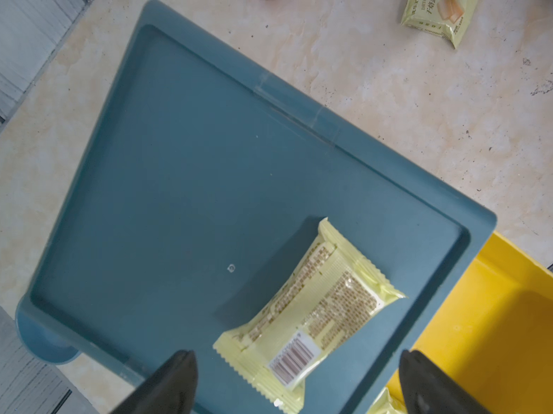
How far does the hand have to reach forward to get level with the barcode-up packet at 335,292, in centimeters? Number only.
2.5
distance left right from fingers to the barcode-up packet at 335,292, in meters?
right by 0.022
